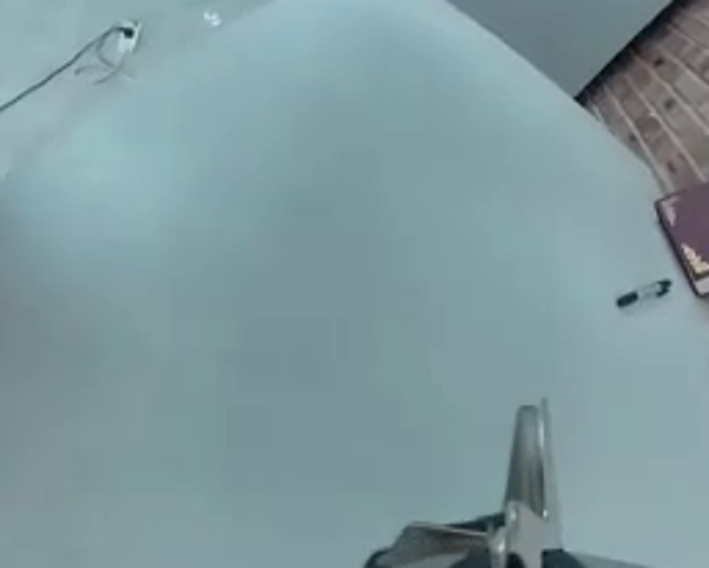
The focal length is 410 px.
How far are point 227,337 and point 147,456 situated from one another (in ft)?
0.151

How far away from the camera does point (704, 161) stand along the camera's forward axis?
541 millimetres

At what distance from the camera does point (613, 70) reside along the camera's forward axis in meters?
0.958

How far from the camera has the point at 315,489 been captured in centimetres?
12.3

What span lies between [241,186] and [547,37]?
3.305ft

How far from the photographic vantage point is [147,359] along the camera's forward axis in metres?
0.133

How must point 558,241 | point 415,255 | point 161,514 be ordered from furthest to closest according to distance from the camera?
1. point 558,241
2. point 415,255
3. point 161,514

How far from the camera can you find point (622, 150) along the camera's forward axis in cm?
61.4

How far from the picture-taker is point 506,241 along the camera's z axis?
0.832 ft

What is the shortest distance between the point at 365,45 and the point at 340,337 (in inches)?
11.49

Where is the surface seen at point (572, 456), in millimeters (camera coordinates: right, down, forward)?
(98, 81, 164)

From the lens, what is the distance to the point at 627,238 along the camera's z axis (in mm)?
366

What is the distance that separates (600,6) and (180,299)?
3.591ft

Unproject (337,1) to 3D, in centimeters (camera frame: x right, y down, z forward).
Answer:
(-3.3, -27.4, 39.4)

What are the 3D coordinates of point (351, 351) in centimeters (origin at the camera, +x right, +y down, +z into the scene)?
(-0.2, 2.5, 16.1)

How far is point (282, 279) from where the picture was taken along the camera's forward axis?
171 millimetres

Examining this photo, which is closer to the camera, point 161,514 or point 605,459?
point 161,514

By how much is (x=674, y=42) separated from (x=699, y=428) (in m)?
1.011

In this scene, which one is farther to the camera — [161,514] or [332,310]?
[332,310]

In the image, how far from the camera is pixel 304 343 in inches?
6.14

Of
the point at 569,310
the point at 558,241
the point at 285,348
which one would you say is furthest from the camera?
the point at 558,241

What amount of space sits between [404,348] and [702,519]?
8.59 inches

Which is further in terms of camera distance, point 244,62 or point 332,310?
point 244,62
